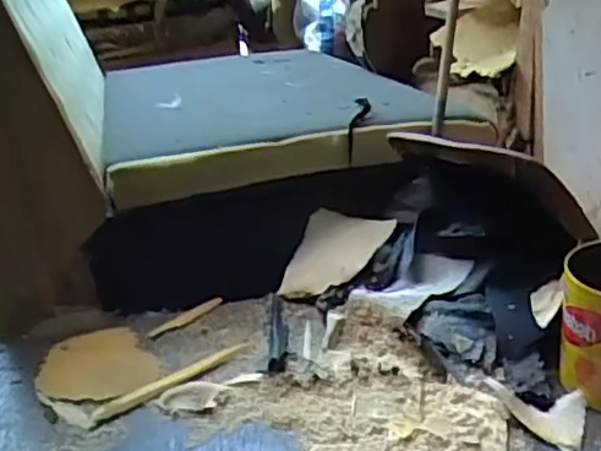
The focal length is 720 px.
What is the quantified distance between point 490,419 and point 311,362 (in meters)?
0.255

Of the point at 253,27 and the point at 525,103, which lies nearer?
the point at 525,103

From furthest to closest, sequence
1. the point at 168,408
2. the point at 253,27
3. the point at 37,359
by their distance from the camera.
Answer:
the point at 253,27, the point at 37,359, the point at 168,408

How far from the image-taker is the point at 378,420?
0.837 m

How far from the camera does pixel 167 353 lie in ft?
3.392

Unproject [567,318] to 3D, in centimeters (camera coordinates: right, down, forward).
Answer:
(30.8, 10.7, 82.4)

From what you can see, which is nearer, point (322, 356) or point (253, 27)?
point (322, 356)

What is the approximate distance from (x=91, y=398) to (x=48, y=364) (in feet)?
0.391

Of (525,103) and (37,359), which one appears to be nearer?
(37,359)

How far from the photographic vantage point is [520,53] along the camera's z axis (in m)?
1.365

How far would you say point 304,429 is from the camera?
0.849m

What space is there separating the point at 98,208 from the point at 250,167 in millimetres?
248

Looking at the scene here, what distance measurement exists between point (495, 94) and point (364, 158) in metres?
0.366

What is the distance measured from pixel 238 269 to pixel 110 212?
9.97 inches

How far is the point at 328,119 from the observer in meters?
1.335

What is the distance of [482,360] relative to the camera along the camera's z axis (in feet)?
2.989

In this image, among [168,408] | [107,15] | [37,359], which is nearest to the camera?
[168,408]

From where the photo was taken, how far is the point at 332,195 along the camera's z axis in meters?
1.239

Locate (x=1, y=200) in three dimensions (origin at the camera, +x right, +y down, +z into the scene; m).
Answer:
(-0.444, -0.037, 1.100)

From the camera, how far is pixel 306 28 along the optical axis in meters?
2.337

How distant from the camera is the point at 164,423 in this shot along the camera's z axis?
2.941 ft

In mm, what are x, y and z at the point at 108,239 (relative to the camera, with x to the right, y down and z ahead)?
(-312, 23, 1194)

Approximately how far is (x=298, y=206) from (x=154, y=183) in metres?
0.245
